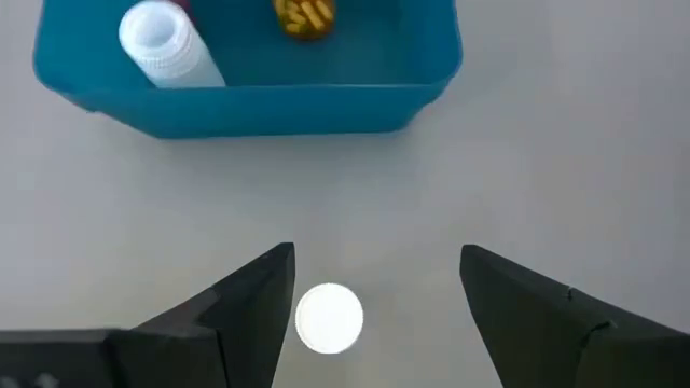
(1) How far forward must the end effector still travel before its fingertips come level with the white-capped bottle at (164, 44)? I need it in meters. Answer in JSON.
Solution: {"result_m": 0.07}
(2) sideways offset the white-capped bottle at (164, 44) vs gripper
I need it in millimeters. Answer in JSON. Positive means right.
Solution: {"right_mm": -90}
